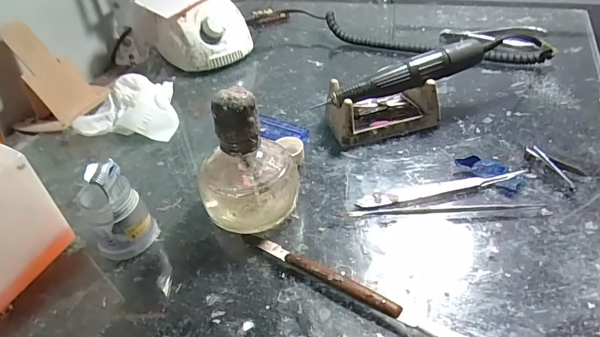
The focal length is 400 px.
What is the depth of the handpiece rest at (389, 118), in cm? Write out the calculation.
Edges: (329, 127), (439, 102)
Physical span ≈ 10.8 cm
Apparent span = sqrt((439 - 329)^2 + (127 - 102)^2) = 113 px
Distance from the camera = focal length * physical span / apparent span = 400 * 10.8 / 113 = 38.2 cm
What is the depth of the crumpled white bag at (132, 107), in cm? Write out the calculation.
Edges: (73, 121), (177, 128)
Physical span ≈ 11.5 cm
Apparent span = sqrt((177 - 73)^2 + (128 - 121)^2) = 104 px
Distance from the camera = focal length * physical span / apparent span = 400 * 11.5 / 104 = 44.2 cm
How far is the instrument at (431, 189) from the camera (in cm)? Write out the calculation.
Edges: (356, 202), (525, 173)
Physical span ≈ 13.7 cm
Apparent span = sqrt((525 - 356)^2 + (202 - 173)^2) = 171 px
Distance from the camera = focal length * physical span / apparent span = 400 * 13.7 / 171 = 32.0 cm
